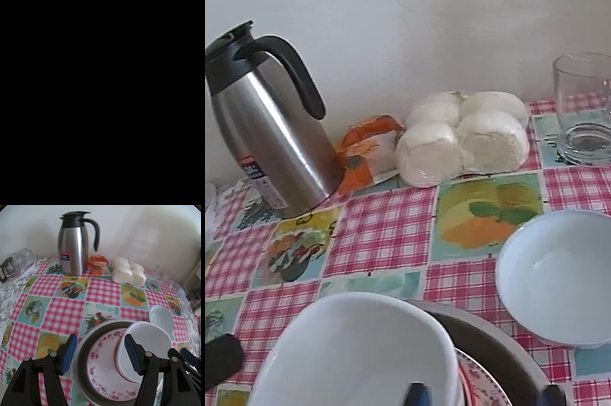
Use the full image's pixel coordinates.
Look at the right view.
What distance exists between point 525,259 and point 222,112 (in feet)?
1.316

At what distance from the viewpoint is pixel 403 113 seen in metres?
0.607

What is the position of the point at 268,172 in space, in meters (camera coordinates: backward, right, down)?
(-0.447, -0.185, -0.049)

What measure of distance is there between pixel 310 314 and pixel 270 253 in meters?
0.309

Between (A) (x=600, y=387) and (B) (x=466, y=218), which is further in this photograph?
(B) (x=466, y=218)

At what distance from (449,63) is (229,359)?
0.515 metres

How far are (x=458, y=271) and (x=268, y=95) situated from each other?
1.047 ft

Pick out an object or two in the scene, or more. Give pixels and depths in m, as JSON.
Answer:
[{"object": "white bowl", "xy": [354, 384], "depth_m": 0.183}]

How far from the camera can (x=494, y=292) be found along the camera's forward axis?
11.39 inches

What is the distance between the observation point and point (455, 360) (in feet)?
0.408

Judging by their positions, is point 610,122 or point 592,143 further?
point 592,143

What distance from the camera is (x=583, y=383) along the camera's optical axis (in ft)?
0.668

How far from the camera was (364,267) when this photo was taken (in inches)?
14.40

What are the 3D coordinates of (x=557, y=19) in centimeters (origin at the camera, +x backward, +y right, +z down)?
(-45.6, 20.1, -29.5)

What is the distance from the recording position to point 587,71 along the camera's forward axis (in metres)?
0.353

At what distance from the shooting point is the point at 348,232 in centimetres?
41.6

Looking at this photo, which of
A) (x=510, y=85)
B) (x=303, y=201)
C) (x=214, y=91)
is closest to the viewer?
(x=214, y=91)

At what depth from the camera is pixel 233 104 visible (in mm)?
400
